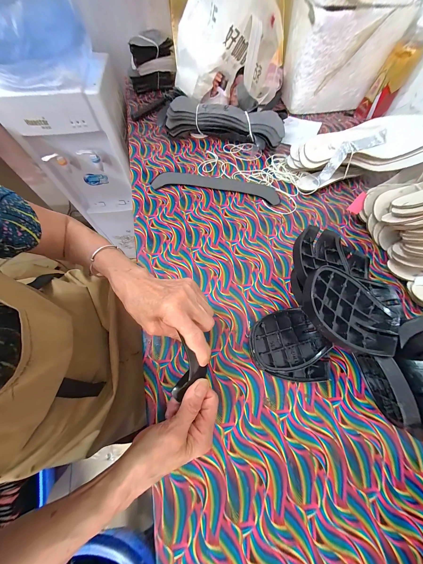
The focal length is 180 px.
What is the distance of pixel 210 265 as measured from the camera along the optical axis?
0.361 m

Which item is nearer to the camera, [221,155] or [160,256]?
[160,256]

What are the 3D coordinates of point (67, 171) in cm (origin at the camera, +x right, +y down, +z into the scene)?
(-49.6, -38.1, 63.4)

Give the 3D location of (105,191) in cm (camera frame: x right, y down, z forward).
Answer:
(-42.7, -36.5, 73.8)

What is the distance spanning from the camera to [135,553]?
0.836 ft

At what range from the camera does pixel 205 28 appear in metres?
0.451

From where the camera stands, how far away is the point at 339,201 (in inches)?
17.33

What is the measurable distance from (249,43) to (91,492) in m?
0.842

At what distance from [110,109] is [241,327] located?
69.7cm

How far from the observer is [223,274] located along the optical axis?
13.98 inches

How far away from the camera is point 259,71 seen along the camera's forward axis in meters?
0.519

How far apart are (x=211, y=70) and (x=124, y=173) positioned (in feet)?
1.353

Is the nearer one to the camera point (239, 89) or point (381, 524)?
point (381, 524)

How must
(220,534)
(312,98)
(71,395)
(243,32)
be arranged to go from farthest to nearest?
(312,98) > (243,32) > (71,395) > (220,534)

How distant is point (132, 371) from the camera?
42.7cm

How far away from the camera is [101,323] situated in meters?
0.386

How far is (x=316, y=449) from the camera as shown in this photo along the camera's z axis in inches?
9.85

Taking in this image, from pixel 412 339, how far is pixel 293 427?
192mm

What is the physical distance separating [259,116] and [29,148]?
26.99 inches

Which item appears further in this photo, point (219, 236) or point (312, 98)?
point (312, 98)

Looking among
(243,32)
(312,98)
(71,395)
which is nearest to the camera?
(71,395)

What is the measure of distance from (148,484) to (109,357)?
0.814 ft

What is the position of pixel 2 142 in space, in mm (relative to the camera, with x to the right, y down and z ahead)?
(-886, -592, 779)
